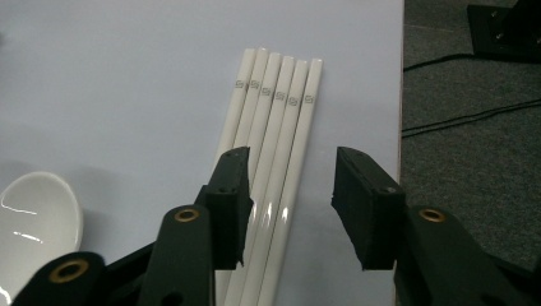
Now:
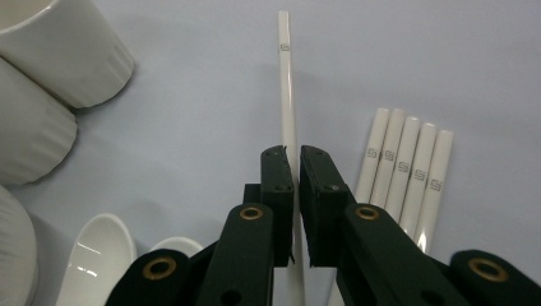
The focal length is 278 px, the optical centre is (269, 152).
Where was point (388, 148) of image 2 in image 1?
[254, 78]
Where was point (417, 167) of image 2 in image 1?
[279, 90]
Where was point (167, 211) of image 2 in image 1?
[33, 167]
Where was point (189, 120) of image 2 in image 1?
[61, 80]
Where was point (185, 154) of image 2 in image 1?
[56, 111]
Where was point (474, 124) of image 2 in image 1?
[327, 55]
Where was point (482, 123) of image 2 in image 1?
[334, 54]
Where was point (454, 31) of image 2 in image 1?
out of view
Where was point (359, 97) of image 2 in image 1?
[231, 44]
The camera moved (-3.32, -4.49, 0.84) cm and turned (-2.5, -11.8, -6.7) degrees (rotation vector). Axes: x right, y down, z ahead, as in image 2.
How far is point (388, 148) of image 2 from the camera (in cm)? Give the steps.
Same point in image 1: (254, 78)
Lens distortion: small
Without the rotation = (254, 78) rotated by (2.5, 11.8, 6.7) degrees = (321, 66)
Shift in y = 66 - 148 = -82 px
Pixels from centre = 66 - 152 = -86 px
Depth = (focal length × move down - pixels from centre × move ahead) / shift = (278 × (-4.49) - (-86) × 0.84) / (-82) = (-1248.22 - (-72.24)) / (-82) = -1175.98 / (-82) = 14.3 cm
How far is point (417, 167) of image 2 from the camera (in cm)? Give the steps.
Same point in image 1: (279, 90)
Lens distortion: small
Without the rotation = (279, 90) rotated by (2.5, 11.8, 6.7) degrees = (346, 80)
Shift in y = 80 - 167 = -87 px
Pixels from centre = 80 - 152 = -72 px
Depth = (focal length × move down - pixels from centre × move ahead) / shift = (278 × (-4.49) - (-72) × 0.84) / (-87) = (-1248.22 - (-60.48)) / (-87) = -1187.74 / (-87) = 13.7 cm
